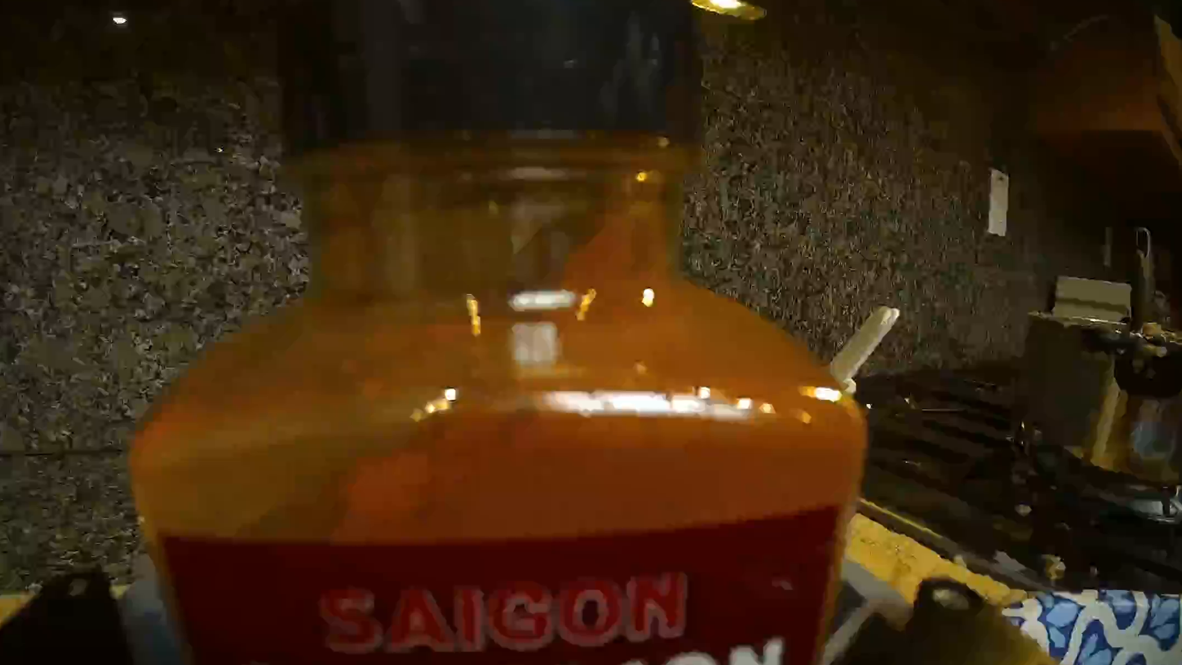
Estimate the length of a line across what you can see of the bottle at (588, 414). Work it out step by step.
Actual size ≈ 7.9 cm
Opposite edges: (146, 417), (858, 413)
Size in the image = √((858 - 146)² + (417 - 413)²) = 712 px
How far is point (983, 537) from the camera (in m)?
0.27
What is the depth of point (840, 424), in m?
0.05
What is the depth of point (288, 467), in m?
0.05
